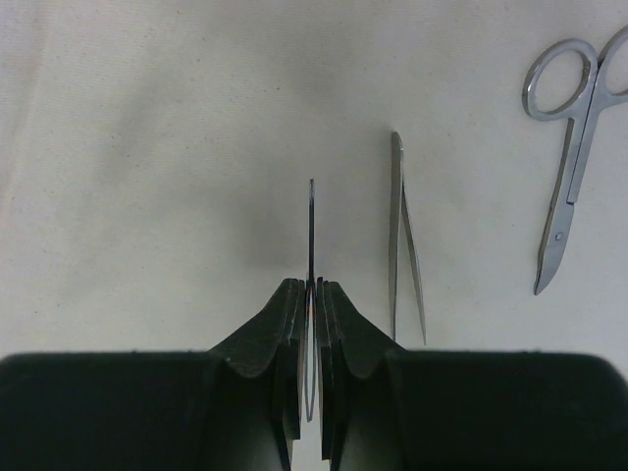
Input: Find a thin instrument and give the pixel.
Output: (311,231)
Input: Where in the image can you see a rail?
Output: Not in the image.
